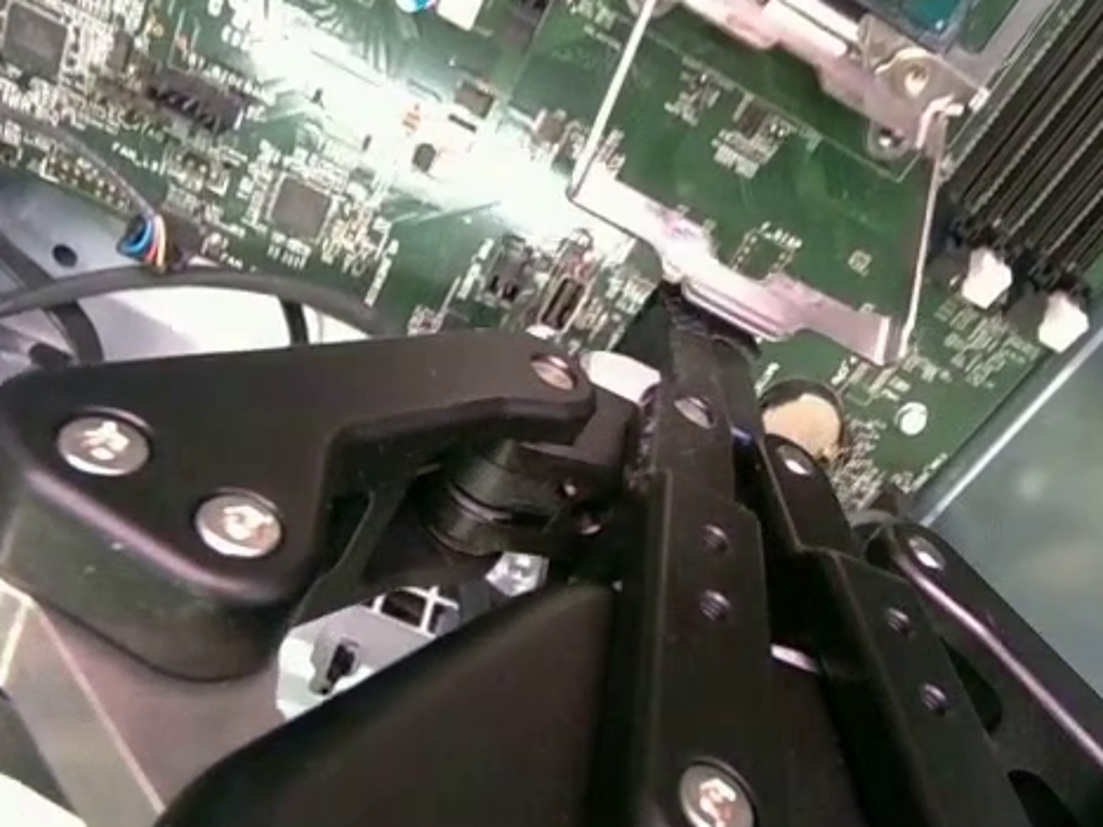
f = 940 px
Query: How wide is the chip at (36, 41), for grasping purposes? I need it in centimetres.
Result: Approx. 1.2 centimetres.
Query: Estimate depth: the chip at (36, 41). I need it in centimetres.
Result: Approx. 18.3 centimetres.
